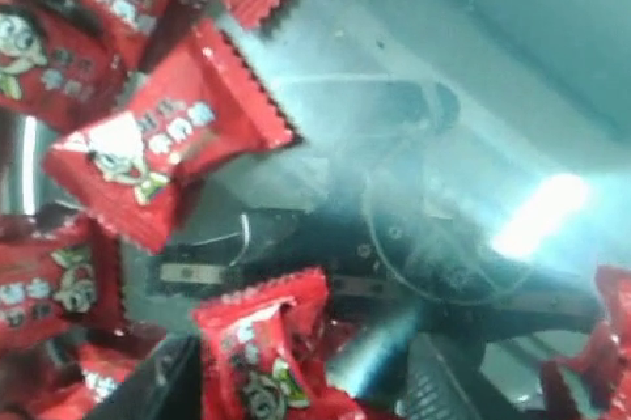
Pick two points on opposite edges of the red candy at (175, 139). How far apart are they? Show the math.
Real size ≈ 4.3 cm
Opposite edges: (90, 211), (252, 76)
Size in the image = sqrt((252 - 90)^2 + (211 - 76)^2) = 211 px
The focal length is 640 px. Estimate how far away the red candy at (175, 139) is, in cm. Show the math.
Depth = focal length * real size / size in the image = 640 * 4.3 / 211 = 13.0 cm
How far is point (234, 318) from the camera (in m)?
0.133
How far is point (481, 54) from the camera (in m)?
0.131
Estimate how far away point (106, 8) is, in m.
0.122
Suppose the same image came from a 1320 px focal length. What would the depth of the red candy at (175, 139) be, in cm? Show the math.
Depth = focal length * real size / size in the image = 1320 * 4.3 / 211 = 26.9 cm
